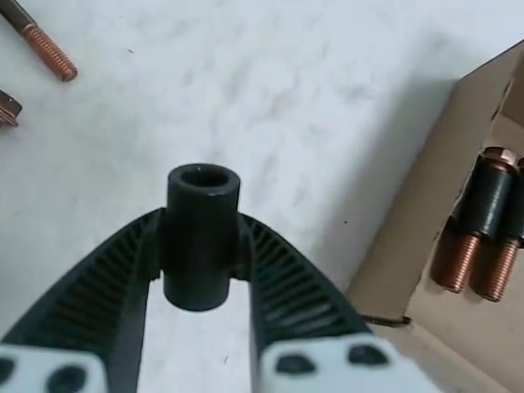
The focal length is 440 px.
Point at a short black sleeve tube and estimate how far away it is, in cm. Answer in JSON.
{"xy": [202, 246], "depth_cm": 11.9}
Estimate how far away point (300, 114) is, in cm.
22.3
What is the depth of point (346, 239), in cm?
21.0
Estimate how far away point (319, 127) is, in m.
0.223
